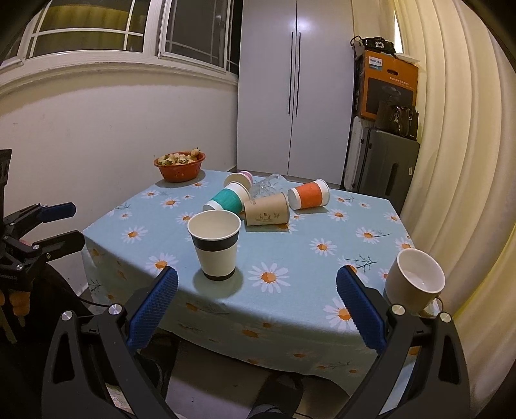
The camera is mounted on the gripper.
Estimate the distance between the camera and the brown cup at (267, 210). Use cm. Number only.
39.8
Give an estimate of the distance between the beige mug at (420, 268) and the brown cup at (267, 210). Use cm. Number only.
32.1
Determine the physical width of the brown cup at (267, 210). Use cm. Number only.
5.7
